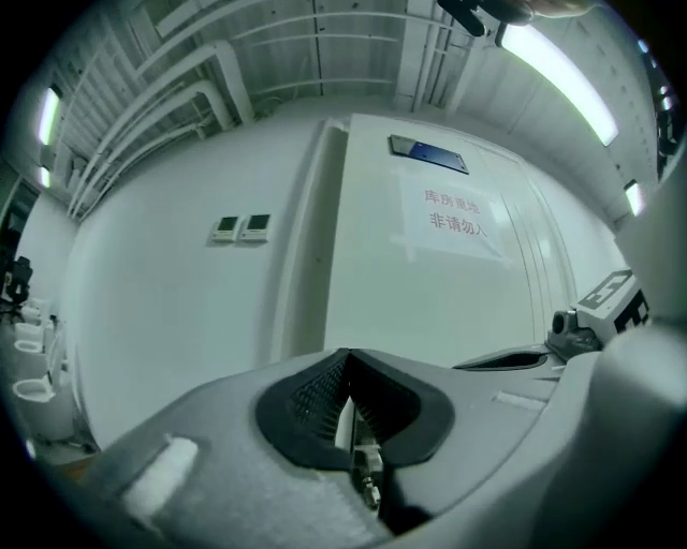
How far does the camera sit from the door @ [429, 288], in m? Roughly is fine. 0.29 metres.
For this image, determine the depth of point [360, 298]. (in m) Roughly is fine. 0.27 metres.
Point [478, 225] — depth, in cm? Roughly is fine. 35 centimetres.
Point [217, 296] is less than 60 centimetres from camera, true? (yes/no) Yes.
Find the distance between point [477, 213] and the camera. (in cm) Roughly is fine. 36 centimetres.
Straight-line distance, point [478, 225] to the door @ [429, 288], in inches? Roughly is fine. 10 inches.
